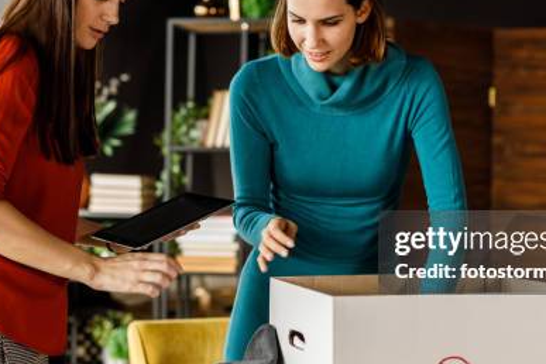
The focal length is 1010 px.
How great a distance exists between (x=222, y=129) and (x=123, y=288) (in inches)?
135

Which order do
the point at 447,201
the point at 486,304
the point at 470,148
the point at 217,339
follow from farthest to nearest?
the point at 470,148, the point at 217,339, the point at 447,201, the point at 486,304

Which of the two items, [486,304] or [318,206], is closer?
[486,304]

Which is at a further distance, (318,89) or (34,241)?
(318,89)

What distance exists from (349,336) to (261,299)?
0.50 meters

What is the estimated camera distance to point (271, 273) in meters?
1.71

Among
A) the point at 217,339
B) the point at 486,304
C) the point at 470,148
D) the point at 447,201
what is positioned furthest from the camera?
the point at 470,148

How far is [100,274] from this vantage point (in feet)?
4.54

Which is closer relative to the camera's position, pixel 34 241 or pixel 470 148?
pixel 34 241

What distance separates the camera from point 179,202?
1.48 meters

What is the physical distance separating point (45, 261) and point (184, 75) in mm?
4443

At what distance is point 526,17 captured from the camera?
18.9ft

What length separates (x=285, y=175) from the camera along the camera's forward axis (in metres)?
1.72

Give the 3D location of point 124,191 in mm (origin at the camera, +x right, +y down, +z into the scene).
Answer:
(-676, 41, 4652)

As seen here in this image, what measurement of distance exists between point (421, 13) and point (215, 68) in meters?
1.22

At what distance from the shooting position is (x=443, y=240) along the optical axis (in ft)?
4.31

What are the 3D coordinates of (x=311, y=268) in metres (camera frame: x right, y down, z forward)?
(0.06, 0.15, 1.70)

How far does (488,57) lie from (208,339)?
3.09 meters

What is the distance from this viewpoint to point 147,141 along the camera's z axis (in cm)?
552

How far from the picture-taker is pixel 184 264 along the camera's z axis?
4.71m

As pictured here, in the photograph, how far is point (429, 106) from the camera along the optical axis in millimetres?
1695

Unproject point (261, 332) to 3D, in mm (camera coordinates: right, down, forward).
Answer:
(-16, 216, 1464)

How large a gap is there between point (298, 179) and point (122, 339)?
3.00 meters
